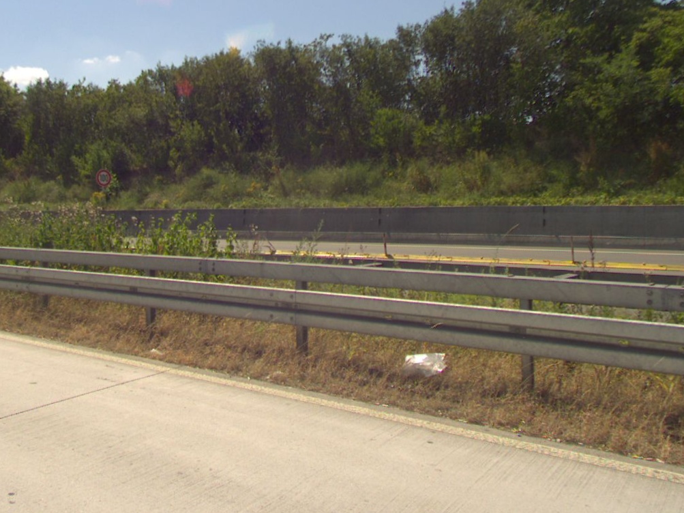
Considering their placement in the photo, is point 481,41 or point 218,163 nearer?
point 481,41

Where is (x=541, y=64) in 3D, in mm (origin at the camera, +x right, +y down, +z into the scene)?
(6428, -6198, 23707)

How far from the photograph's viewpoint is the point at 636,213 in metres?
19.2

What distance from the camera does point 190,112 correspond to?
1226 inches

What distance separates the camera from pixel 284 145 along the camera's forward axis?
1076 inches

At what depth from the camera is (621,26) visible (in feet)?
72.8

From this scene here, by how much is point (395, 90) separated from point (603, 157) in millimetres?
8881

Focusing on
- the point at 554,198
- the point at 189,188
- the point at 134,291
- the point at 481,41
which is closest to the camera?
the point at 134,291

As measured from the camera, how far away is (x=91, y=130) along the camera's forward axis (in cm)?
3332

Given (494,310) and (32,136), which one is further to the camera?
(32,136)

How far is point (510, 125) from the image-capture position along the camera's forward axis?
23.3 m

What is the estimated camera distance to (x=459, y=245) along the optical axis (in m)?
21.0

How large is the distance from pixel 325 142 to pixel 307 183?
226cm

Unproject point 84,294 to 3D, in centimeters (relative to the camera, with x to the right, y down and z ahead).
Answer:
(-294, 44, 749)

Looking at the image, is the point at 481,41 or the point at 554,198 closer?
the point at 554,198

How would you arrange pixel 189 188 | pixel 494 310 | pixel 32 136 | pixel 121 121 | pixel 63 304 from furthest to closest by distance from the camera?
pixel 32 136, pixel 121 121, pixel 189 188, pixel 63 304, pixel 494 310

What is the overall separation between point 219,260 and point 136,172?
2393 cm

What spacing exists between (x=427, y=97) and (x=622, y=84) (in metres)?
6.66

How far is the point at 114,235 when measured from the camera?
9385mm

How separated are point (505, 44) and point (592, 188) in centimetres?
584

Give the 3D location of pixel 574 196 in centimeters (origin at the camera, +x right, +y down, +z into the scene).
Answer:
(638, -170, 2072)

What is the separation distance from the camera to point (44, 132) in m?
34.3

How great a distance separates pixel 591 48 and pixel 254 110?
12.5 meters
